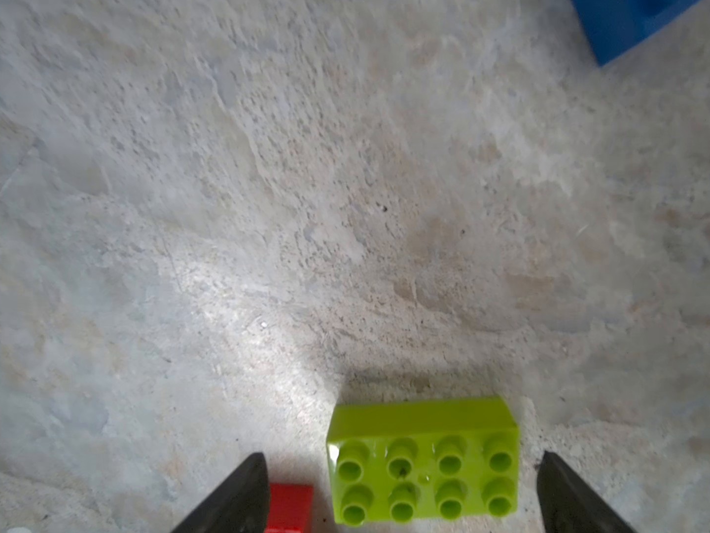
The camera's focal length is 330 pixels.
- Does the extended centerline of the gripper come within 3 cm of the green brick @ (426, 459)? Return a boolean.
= True
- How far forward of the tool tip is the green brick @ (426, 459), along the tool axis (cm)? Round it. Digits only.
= 1
